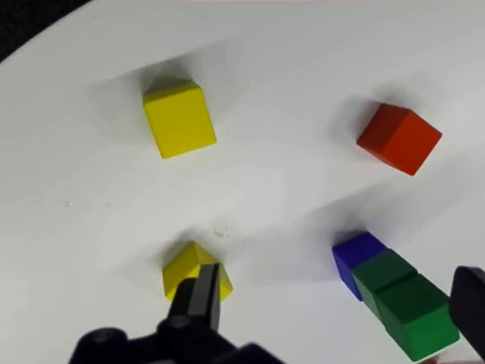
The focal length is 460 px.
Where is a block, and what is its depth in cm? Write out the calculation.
Location: (399, 137)
Endpoints: (371, 119), (428, 156)
Size in pixels = √((428 − 371)² + (156 − 119)²) = 68 px
True size ≈ 6.6 cm
Distance = focal length × true size / size in pixels = 460 × 6.6 / 68 = 44.6 cm
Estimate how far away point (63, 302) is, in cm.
45.9
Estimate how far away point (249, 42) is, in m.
0.405
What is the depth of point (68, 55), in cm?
37.7
